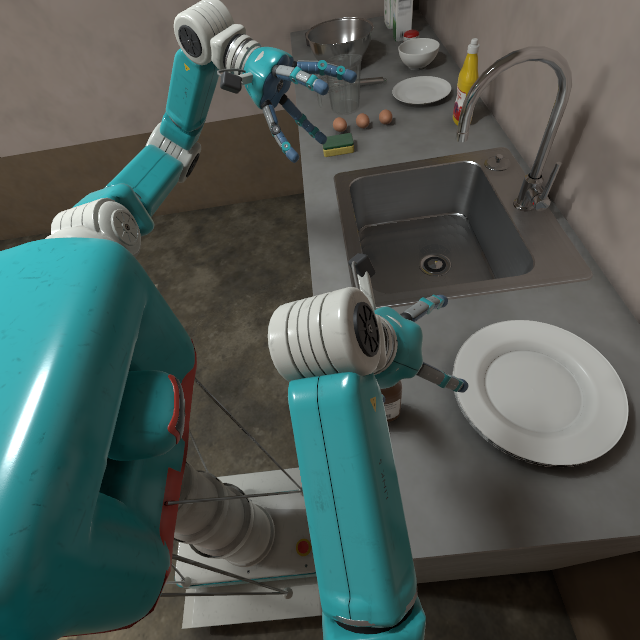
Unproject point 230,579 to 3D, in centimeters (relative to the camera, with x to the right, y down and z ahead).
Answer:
(-26.7, 77.3, 116.6)

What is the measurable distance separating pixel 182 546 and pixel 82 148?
7.273 feet

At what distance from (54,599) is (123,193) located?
0.531 m

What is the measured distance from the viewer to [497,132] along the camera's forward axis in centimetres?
118.3

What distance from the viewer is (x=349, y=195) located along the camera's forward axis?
1090mm

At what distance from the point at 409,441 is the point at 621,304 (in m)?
0.518

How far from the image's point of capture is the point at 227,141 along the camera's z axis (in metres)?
2.309

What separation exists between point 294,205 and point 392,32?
109.6 centimetres

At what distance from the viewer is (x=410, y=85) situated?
1.407m

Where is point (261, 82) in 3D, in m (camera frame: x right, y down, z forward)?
(-0.083, -0.336, 0.554)

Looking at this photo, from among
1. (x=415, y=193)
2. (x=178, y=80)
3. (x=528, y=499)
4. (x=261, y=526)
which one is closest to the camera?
(x=528, y=499)

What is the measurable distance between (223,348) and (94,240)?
4.926ft

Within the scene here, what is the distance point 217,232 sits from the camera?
2.501 metres

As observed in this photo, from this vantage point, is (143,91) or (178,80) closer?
(178,80)

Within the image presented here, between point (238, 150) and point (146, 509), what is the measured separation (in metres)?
2.255

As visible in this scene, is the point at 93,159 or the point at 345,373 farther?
the point at 93,159

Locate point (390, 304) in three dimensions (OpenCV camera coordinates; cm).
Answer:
(15.3, -3.4, 84.7)

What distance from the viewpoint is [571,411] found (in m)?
0.651

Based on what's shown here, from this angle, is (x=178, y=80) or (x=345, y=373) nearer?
(x=345, y=373)

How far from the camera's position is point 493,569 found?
980 mm

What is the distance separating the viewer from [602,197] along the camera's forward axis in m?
0.806

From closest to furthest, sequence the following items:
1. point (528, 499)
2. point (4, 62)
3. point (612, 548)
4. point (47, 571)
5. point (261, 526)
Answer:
1. point (47, 571)
2. point (528, 499)
3. point (612, 548)
4. point (261, 526)
5. point (4, 62)

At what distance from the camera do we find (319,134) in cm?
65.3
